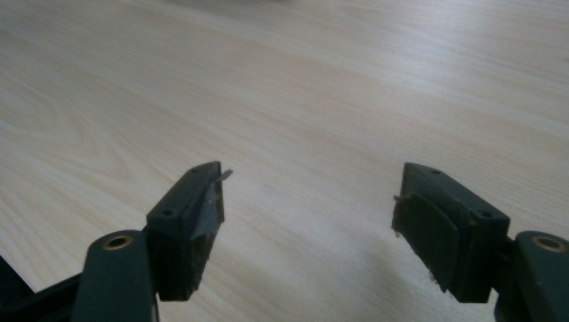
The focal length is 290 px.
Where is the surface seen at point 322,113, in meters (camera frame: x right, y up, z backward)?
(0.022, 0.027, -0.169)

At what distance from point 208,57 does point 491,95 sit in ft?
0.594

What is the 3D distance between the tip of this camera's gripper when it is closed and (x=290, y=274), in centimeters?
4.3

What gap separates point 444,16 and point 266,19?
13.1 centimetres

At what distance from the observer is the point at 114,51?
226 millimetres

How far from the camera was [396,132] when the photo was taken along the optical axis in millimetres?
156

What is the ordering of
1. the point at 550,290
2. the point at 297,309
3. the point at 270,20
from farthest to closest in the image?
the point at 270,20, the point at 297,309, the point at 550,290

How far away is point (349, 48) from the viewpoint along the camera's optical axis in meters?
0.198

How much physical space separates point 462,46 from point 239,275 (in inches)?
7.59

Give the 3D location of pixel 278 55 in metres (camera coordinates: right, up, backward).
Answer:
(-0.004, 0.073, -0.202)

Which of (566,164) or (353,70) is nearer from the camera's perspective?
(566,164)

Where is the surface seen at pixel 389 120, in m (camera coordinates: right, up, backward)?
(0.058, 0.022, -0.161)

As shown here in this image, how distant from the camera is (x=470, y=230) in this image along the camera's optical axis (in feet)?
0.214

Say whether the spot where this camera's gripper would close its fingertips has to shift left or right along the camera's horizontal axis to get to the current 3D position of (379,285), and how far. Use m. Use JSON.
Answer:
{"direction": "right", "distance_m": 0.029}

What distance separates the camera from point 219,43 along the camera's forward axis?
21.7 cm

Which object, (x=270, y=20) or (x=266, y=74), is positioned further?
(x=270, y=20)

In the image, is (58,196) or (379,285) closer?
(379,285)

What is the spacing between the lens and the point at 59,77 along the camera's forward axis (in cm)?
21.6

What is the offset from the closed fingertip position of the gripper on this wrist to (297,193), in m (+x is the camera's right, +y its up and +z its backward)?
(-0.002, -0.010, -0.030)

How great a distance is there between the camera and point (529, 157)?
140mm

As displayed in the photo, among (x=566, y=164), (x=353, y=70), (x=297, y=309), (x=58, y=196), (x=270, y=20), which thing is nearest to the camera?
(x=297, y=309)

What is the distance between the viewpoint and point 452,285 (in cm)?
7.1

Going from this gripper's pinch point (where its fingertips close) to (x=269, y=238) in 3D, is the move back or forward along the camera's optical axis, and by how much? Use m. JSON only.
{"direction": "forward", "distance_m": 0.019}

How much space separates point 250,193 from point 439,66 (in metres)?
0.140

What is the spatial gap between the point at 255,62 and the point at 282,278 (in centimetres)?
14.2

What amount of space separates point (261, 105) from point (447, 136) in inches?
4.12

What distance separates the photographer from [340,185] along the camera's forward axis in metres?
0.142
